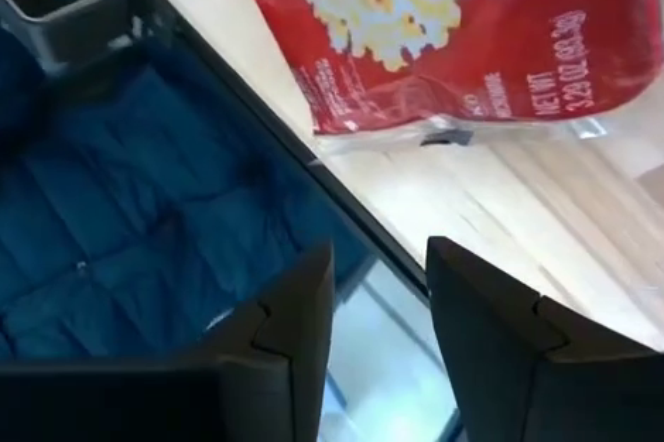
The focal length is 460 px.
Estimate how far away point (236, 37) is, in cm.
18.5
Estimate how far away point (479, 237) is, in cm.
15.9
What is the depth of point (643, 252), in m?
0.121
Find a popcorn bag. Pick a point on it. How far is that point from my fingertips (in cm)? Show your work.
Where the fingertips would meet: at (390, 263), depth ≈ 10.9 cm
Popcorn bag: at (468, 33), depth ≈ 9.3 cm
Ahead = object depth − fingertip depth = 9.3 − 10.9 = -1.6 cm
Right of the fingertips ≈ 1.4 cm
Down from the fingertips ≈ -4.9 cm
Distance = √(ahead² + right² + down²) = √((-1.6)² + 1.4² + (-4.9)²) = 5.3 cm
